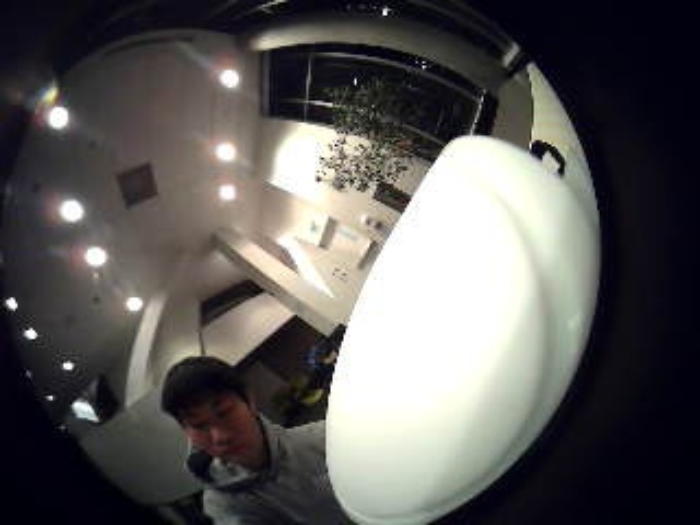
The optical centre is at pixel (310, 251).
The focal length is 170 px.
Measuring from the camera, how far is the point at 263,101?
8.179 feet

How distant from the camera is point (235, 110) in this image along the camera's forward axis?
2.266m

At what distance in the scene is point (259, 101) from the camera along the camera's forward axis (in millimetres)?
2508
